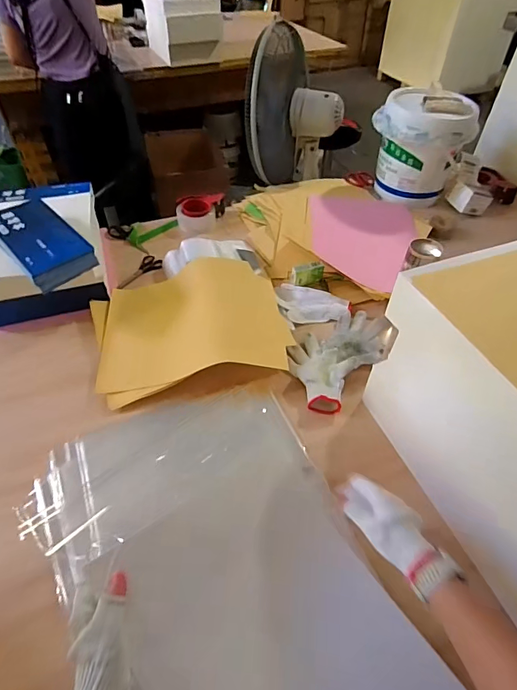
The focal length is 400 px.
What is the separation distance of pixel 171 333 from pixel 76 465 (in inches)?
11.44

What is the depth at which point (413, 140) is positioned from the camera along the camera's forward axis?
1.095 meters

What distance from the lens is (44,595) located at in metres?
0.564

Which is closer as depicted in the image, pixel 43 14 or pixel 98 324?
pixel 98 324

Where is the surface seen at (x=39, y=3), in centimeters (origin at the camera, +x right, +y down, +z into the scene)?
(-77.7, -120.9, 150.6)

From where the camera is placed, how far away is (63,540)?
0.579 metres

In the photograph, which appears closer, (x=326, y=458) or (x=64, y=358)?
(x=326, y=458)

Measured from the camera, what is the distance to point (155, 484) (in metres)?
0.651

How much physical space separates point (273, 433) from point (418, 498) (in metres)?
0.251

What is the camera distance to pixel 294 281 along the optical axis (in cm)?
95.4

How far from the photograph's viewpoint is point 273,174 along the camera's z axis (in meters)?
1.396

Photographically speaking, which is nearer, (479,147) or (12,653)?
(12,653)

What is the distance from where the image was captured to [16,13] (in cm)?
153.6

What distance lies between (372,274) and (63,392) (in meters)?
0.801

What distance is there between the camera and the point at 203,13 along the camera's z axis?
199.4 centimetres

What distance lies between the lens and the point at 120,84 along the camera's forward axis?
5.784 ft

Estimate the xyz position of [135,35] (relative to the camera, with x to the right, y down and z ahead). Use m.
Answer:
(-0.674, -1.696, 2.309)

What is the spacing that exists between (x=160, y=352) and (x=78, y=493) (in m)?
0.284

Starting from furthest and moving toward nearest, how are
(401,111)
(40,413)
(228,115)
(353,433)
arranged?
(228,115) > (401,111) > (40,413) > (353,433)

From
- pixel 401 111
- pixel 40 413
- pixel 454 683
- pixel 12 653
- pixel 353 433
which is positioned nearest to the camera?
pixel 454 683

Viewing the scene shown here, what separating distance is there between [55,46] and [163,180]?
71.2 centimetres

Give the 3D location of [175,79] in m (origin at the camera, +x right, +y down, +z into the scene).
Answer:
(-0.420, -1.341, 2.120)

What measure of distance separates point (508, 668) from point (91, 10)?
212.5 cm
